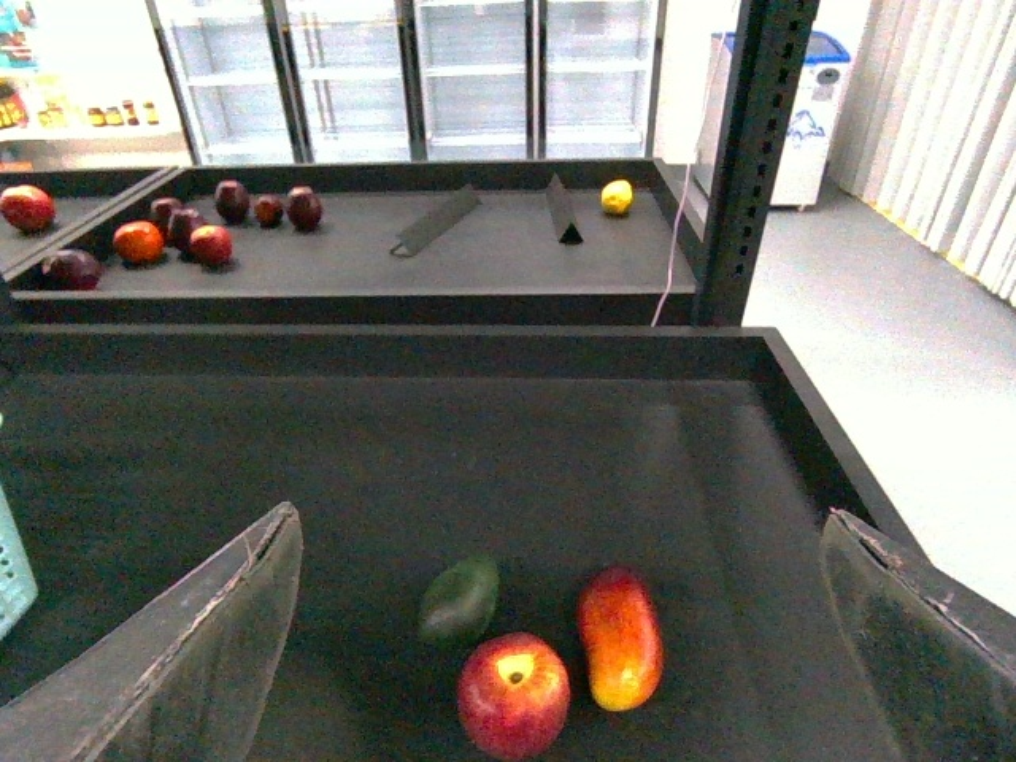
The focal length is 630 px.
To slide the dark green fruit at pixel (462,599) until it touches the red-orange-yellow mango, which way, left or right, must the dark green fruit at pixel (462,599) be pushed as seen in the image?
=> Right
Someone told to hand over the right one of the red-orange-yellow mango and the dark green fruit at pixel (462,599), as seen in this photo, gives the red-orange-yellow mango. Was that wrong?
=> No
